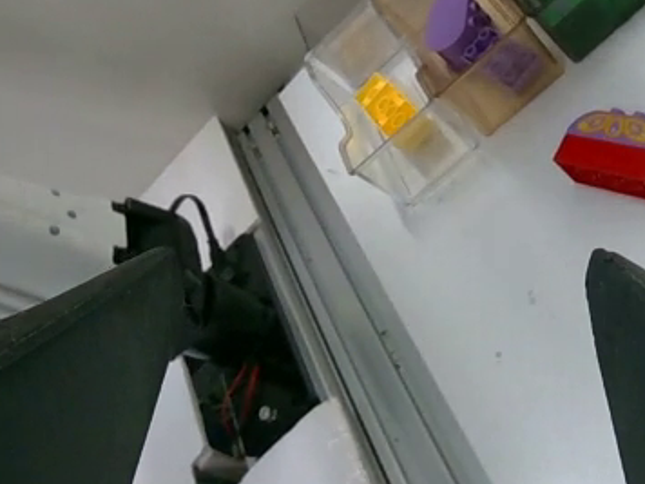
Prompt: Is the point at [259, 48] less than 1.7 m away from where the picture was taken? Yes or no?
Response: yes

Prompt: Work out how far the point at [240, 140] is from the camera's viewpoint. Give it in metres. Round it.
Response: 0.78

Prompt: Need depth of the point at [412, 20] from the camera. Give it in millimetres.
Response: 593

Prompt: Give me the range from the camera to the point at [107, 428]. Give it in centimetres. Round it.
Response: 12

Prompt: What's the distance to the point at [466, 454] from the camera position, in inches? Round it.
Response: 17

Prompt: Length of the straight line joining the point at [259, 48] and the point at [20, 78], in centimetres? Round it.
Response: 23

